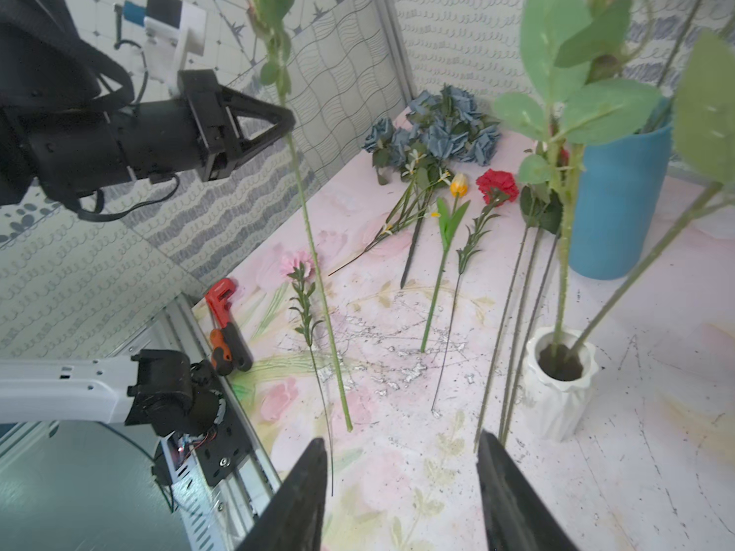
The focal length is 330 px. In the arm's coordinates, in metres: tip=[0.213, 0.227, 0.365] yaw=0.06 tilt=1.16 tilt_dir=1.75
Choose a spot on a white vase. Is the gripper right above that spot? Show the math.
White vase: at (560, 386)
Going straight down, the gripper lands at: (485, 526)
Error right in the picture ≈ 0.079 m
Error up in the picture ≈ 0.071 m
Picture right, in the arm's axes = (cos(yaw), sin(yaw)) = (cos(0.06), sin(0.06)) = (0.998, 0.060)
Picture up, in the arm's axes = (-sin(yaw), cos(yaw)) = (-0.060, 0.998)
Move = error right * picture right + error up * picture up = 0.079 * (0.998, 0.060) + 0.071 * (-0.060, 0.998) = (0.075, 0.076) m
Target = tip + move = (0.213, 0.227) + (0.075, 0.076) = (0.288, 0.303) m
Length of the move = sqrt(0.075^2 + 0.076^2) = 0.107 m
Lined up (within 0.02 m)? 0.107 >= 0.02, so no
